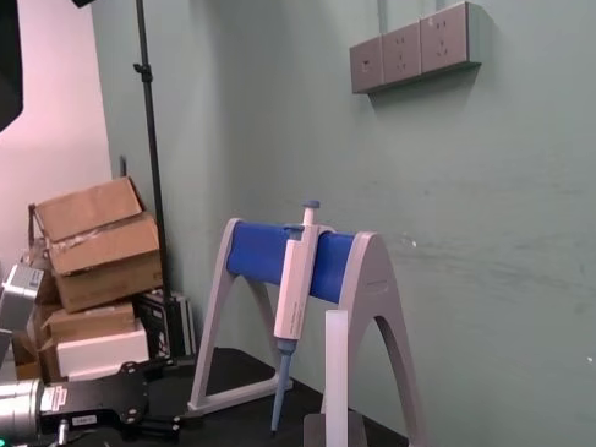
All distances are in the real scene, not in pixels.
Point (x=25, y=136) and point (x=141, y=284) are 3.6 ft apart.
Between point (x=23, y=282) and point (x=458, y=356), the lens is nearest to point (x=23, y=282).
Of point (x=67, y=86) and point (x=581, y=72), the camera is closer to point (x=581, y=72).
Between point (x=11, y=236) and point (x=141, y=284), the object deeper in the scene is point (x=11, y=236).
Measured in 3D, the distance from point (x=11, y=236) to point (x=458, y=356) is 7.6 ft.
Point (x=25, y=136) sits 7.8 ft from the camera.
